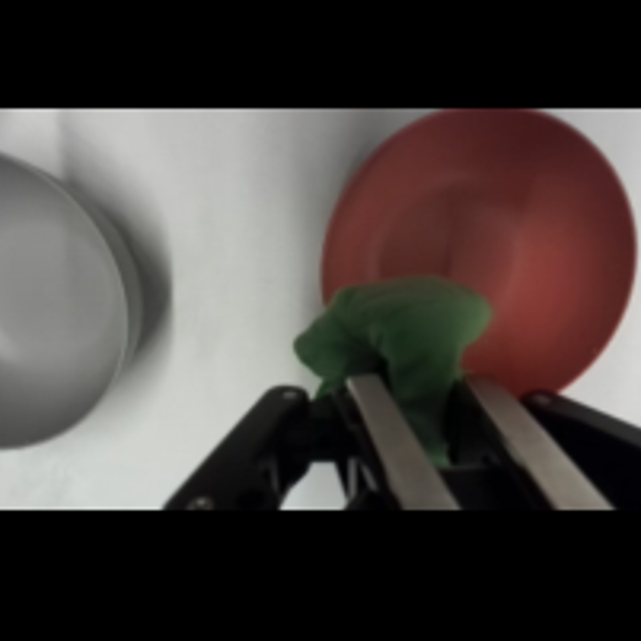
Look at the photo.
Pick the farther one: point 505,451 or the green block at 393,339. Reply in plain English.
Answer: Seen from the camera, of point 505,451 and the green block at 393,339 the further one is the green block at 393,339.
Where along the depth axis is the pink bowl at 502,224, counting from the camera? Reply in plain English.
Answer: In camera coordinates, the pink bowl at 502,224 has a depth of 25.6cm.
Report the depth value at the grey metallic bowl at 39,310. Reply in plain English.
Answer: Looking through the camera, the grey metallic bowl at 39,310 is about 28.3cm away.
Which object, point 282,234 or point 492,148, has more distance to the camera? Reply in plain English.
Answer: Of the two, point 282,234 and point 492,148, the farther is point 282,234.
